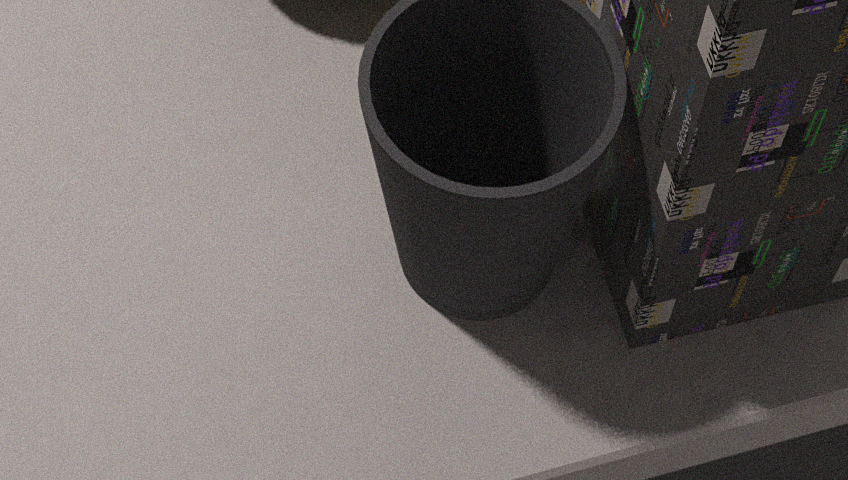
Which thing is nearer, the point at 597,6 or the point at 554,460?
the point at 597,6

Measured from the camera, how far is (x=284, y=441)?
0.48m

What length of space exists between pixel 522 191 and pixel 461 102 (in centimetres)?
7.7

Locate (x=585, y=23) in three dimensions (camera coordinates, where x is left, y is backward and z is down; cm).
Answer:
(-4.2, -43.4, -5.7)

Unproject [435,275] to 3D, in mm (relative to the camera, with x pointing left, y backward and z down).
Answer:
(-3, -470, 10)

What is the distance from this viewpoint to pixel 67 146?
523mm

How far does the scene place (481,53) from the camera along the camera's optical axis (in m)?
0.46

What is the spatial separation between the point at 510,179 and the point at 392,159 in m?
0.10

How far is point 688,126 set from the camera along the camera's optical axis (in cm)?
38.6

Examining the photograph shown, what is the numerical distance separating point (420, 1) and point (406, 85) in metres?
0.03

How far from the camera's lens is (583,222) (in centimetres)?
51.2

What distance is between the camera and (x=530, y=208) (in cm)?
41.8

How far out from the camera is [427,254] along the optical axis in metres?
0.46

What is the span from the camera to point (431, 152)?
493 mm

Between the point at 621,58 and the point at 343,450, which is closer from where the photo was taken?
the point at 621,58

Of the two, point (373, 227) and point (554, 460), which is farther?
point (373, 227)

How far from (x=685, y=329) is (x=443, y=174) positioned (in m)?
0.09
